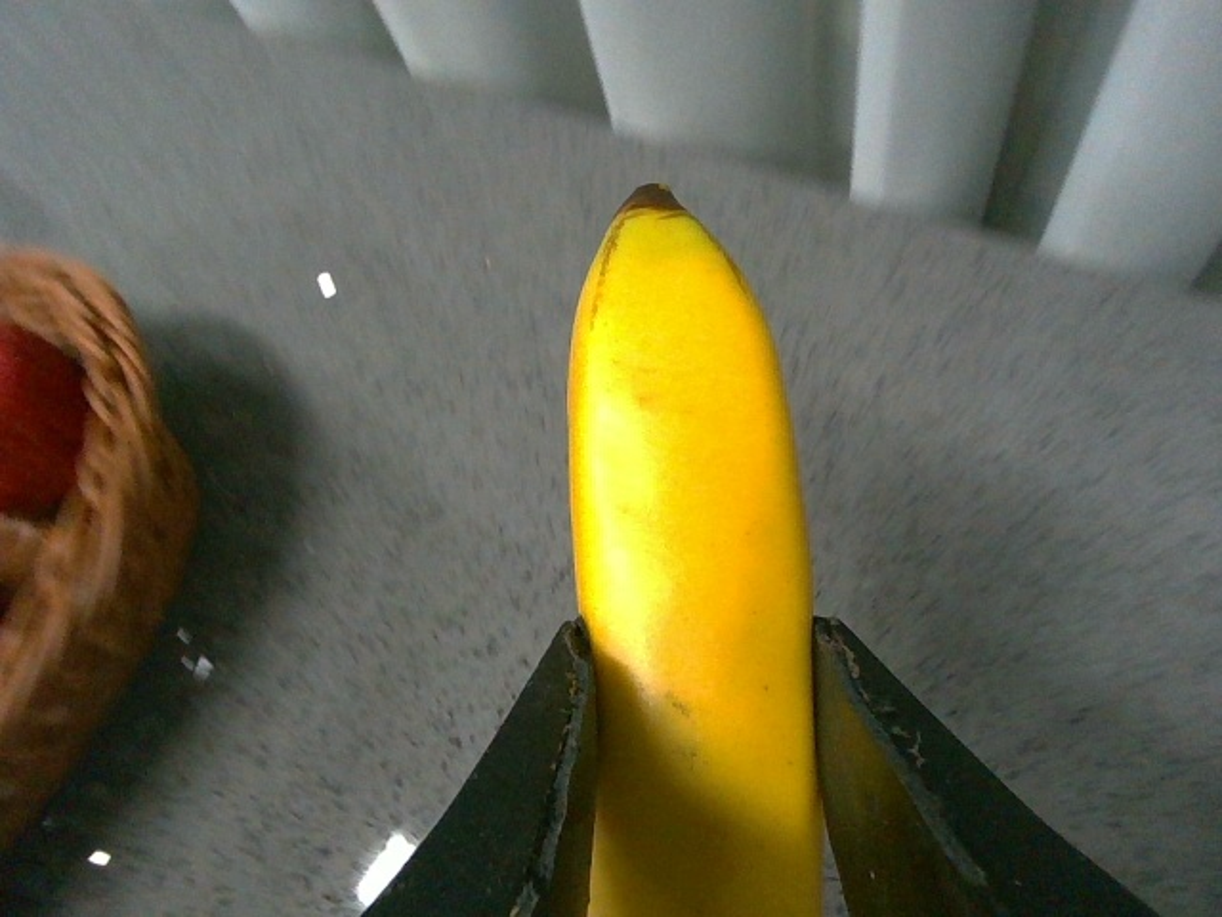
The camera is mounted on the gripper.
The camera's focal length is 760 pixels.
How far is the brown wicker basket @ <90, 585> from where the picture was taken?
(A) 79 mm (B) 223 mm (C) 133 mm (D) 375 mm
B
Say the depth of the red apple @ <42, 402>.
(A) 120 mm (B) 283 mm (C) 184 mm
B
